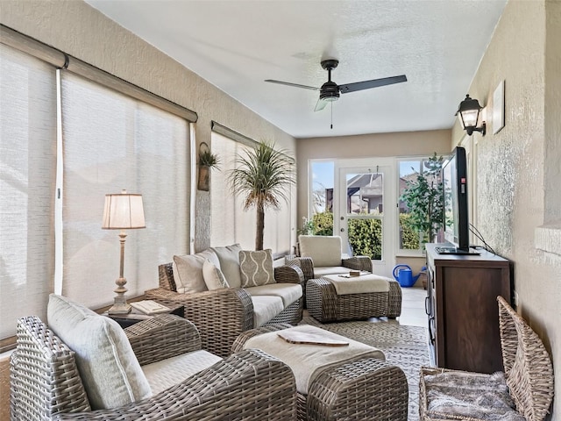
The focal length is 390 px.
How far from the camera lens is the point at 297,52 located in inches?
128

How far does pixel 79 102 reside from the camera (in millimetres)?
2504

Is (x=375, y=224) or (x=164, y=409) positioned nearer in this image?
(x=164, y=409)

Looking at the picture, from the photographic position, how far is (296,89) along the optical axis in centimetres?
425

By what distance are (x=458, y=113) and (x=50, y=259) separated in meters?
3.22

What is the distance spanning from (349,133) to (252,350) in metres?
5.66

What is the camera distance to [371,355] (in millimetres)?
2104

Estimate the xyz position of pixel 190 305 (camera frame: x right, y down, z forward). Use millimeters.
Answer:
(-672, 712, 2924)

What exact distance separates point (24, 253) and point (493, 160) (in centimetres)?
309

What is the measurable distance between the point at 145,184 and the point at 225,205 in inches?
59.3

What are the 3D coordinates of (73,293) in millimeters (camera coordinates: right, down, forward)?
(-1290, 516, 2432)

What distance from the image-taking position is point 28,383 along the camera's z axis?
1.36m

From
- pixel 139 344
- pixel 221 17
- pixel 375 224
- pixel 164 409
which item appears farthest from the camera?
pixel 375 224

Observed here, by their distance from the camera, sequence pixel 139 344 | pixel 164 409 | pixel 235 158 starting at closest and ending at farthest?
pixel 164 409
pixel 139 344
pixel 235 158

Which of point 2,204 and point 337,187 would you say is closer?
point 2,204

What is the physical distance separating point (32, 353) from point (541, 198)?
2.14 metres

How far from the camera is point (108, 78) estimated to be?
2664 millimetres

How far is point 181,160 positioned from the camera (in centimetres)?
365

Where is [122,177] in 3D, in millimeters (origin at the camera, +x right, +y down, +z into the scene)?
(-1168, -243, 2883)

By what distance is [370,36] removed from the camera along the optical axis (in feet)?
9.73

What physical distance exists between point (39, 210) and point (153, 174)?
1130 mm

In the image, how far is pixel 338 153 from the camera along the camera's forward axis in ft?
22.8

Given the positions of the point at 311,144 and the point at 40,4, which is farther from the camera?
the point at 311,144
